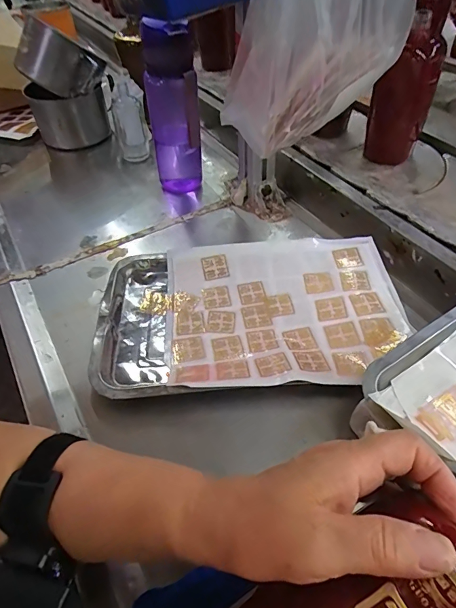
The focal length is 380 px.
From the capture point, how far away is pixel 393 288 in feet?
1.492

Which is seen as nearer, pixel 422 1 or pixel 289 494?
pixel 289 494

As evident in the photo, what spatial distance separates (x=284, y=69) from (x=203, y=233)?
251mm

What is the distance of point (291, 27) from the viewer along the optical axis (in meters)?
0.334

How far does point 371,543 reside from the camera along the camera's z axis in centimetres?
16.3

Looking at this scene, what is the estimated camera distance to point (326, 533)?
16.8cm

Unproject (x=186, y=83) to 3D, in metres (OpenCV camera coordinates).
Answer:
(-0.054, -0.291, 0.506)

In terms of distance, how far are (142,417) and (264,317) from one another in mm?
175

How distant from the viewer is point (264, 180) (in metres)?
0.567

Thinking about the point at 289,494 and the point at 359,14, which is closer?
the point at 289,494

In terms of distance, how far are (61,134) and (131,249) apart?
345 millimetres

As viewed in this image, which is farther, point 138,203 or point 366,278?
point 138,203

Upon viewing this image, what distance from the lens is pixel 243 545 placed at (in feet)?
0.594

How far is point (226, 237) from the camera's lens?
54.9 cm

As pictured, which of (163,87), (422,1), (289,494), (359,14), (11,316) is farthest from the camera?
(422,1)

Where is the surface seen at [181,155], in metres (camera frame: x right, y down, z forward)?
(-0.073, -0.234, 0.600)

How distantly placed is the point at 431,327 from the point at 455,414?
0.084 meters

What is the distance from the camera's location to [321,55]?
33.3cm

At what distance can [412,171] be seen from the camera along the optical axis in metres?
0.591

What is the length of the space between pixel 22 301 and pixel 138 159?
353 mm

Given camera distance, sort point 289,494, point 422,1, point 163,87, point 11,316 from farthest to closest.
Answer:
1. point 422,1
2. point 163,87
3. point 11,316
4. point 289,494

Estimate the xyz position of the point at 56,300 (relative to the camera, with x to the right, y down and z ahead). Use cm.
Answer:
(-21.6, -0.5, 48.3)

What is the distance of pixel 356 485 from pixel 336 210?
1.466ft
